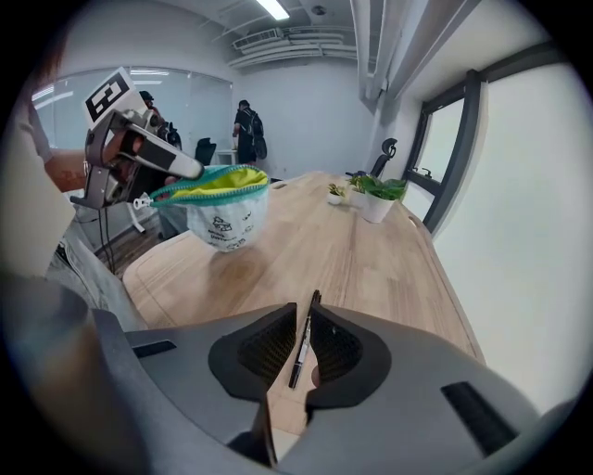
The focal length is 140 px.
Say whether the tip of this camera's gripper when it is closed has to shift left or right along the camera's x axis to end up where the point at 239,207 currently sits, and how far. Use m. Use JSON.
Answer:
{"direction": "left", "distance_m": 0.069}

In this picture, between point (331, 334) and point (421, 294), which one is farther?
point (421, 294)

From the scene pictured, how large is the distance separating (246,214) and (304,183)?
0.68 metres

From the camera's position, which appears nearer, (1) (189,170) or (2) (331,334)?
(2) (331,334)

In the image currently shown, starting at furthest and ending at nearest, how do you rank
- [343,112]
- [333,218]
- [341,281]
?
[343,112], [333,218], [341,281]

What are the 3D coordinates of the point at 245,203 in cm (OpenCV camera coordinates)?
(-6.9, -3.8, 15.7)

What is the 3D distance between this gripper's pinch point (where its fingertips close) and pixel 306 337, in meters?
0.10

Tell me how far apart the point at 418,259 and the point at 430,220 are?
73.3 cm

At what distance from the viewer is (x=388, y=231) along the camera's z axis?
43.6 centimetres

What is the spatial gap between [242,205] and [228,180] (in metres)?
0.04

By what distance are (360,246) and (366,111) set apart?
9.521 feet

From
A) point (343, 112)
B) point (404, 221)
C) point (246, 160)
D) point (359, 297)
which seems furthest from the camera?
point (246, 160)

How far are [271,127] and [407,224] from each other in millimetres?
3305

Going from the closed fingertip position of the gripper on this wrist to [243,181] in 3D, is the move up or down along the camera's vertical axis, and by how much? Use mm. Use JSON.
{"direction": "up", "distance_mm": 117}

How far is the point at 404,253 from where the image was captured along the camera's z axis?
0.34m

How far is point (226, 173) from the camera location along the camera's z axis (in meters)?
0.14

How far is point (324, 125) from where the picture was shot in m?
2.27

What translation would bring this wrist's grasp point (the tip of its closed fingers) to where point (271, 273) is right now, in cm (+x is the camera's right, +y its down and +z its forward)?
(-5.1, 1.6, 14.3)

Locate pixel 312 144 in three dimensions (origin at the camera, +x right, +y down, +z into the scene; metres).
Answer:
(0.201, -1.857, 2.538)

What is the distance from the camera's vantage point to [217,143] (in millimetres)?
2520

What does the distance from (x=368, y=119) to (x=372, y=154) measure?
2.575ft

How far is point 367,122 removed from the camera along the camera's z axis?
198.8 cm

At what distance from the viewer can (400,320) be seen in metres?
0.19

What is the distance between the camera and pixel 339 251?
1.055 ft

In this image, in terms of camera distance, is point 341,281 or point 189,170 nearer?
point 189,170

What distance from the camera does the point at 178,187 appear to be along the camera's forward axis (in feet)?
0.40

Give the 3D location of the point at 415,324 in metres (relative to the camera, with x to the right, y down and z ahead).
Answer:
(0.198, 0.155, 0.181)
